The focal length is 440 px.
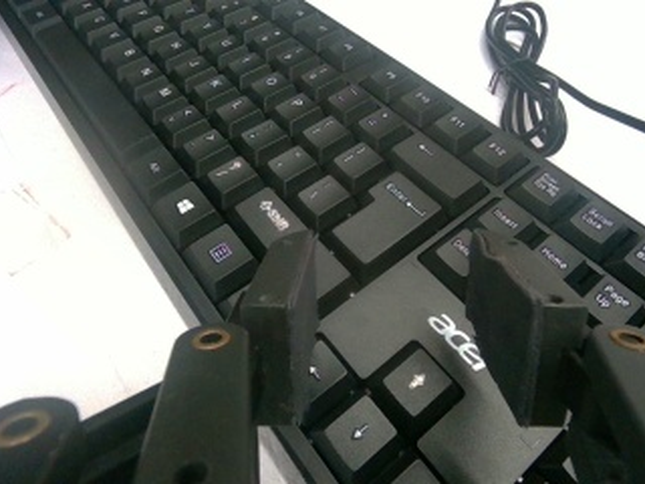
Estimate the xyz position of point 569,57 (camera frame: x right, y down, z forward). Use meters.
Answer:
(0.132, -0.099, 0.223)

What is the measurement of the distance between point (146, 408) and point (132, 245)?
0.112 metres

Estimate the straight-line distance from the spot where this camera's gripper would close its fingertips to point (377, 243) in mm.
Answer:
24

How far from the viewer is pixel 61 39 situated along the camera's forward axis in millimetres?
219

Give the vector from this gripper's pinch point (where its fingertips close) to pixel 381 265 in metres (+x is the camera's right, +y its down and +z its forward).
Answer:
(0.001, 0.001, 0.022)

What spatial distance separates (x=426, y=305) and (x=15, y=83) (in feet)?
0.764

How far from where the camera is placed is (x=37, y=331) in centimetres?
14.8

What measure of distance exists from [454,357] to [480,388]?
0.033 ft

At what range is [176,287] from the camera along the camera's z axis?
149 millimetres

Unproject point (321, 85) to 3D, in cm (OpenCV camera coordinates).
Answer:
(0.0, -6.4, 18.0)

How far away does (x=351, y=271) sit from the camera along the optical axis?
135mm

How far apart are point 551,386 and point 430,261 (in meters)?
0.064

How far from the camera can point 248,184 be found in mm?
153

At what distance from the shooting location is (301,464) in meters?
0.107

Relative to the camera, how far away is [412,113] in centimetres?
16.8

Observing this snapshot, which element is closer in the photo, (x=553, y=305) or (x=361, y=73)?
(x=553, y=305)

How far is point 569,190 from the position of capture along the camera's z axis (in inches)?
5.49

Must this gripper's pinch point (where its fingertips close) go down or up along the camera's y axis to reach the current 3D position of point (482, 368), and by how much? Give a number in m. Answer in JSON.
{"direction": "down", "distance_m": 0.027}

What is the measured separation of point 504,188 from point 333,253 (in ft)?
0.209

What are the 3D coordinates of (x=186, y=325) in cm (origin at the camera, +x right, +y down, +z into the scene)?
(-4.4, 2.7, 14.5)

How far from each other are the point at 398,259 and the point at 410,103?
0.069m

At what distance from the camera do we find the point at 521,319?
0.073 metres

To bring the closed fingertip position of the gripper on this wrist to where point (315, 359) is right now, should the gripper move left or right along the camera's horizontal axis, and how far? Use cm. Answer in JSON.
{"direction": "left", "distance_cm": 1.9}

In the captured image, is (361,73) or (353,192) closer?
(353,192)

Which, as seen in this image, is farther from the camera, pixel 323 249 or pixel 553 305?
pixel 323 249

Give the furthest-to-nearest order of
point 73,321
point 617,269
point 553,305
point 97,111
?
1. point 97,111
2. point 73,321
3. point 617,269
4. point 553,305

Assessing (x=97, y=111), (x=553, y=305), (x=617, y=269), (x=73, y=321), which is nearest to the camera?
(x=553, y=305)
